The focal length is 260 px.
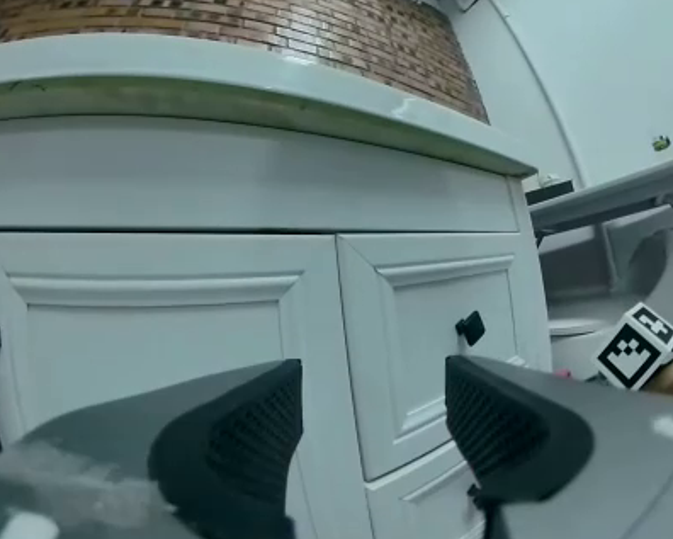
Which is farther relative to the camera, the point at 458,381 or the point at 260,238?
the point at 260,238

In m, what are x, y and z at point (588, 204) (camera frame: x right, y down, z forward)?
(0.584, -0.128, 0.418)

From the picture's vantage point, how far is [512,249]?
303 mm

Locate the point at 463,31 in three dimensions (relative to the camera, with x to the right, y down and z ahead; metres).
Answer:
(0.718, -1.375, 0.987)

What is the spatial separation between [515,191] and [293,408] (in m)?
0.408

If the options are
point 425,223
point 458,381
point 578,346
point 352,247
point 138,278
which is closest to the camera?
point 458,381

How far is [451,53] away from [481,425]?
1.626 m

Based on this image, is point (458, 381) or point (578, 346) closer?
point (458, 381)

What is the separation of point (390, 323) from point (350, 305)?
0.041 metres

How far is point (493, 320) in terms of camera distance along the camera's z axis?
0.921ft

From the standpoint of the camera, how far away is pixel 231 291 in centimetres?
17.7

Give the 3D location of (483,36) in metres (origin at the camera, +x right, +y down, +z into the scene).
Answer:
(0.781, -1.248, 0.898)

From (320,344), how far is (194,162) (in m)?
0.167

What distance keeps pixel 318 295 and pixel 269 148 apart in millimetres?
125

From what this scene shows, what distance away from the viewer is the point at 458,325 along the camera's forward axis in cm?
25.3

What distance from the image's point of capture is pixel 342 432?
0.198 metres

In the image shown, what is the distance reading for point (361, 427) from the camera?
204mm

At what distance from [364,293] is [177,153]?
18.4 centimetres

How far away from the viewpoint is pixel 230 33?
0.613 meters

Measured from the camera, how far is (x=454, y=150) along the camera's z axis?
0.254m

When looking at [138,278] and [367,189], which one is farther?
[367,189]

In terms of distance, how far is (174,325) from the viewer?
163 mm

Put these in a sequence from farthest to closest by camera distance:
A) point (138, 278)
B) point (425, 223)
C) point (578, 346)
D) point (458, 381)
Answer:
point (578, 346) > point (425, 223) > point (138, 278) > point (458, 381)
